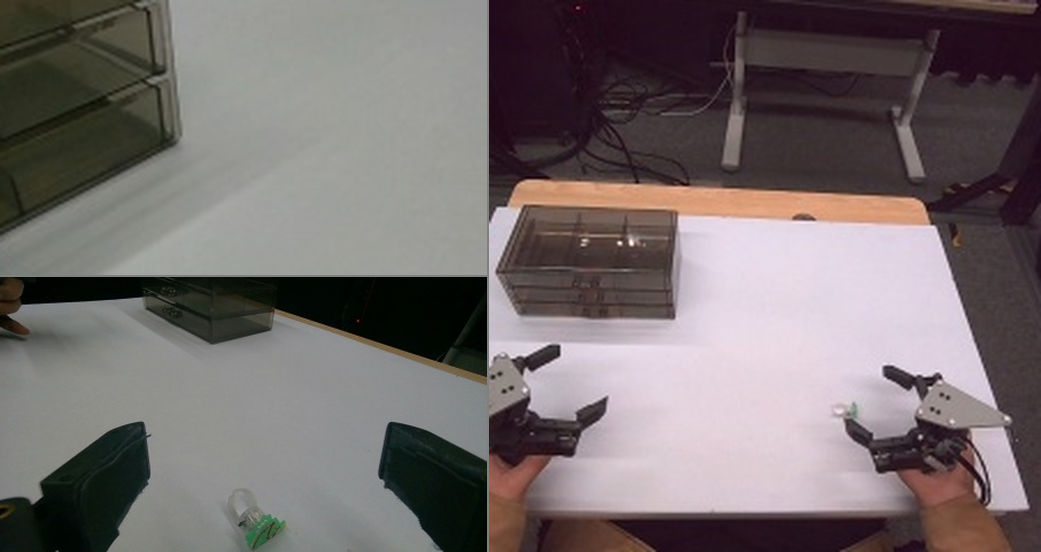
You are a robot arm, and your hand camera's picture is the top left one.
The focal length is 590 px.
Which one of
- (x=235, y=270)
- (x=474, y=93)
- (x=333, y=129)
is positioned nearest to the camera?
(x=235, y=270)

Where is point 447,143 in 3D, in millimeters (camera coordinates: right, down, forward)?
(97, 3, 282)

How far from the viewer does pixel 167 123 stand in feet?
0.896

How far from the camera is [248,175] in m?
0.262

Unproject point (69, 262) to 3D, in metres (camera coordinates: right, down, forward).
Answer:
(-0.065, 0.047, 0.217)

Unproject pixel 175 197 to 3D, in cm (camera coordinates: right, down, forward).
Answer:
(-2.9, 2.6, 24.9)

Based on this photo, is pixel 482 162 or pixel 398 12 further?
pixel 398 12

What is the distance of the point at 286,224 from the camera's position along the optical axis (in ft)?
0.766

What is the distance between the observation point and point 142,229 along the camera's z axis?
23.2 centimetres

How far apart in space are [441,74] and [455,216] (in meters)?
0.128

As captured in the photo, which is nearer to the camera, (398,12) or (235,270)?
(235,270)

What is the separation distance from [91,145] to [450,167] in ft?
0.517

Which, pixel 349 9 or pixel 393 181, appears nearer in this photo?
pixel 393 181

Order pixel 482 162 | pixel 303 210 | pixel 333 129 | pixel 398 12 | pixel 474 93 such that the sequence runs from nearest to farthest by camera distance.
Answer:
pixel 303 210, pixel 482 162, pixel 333 129, pixel 474 93, pixel 398 12

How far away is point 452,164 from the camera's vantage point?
0.874 ft

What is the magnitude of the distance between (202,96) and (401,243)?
143 mm

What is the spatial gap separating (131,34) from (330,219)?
10.9 centimetres

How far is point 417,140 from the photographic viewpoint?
0.932 ft

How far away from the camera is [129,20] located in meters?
0.240

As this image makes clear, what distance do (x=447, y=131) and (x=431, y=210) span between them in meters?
0.064

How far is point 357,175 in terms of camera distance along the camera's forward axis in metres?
0.261

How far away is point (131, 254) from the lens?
0.220 metres
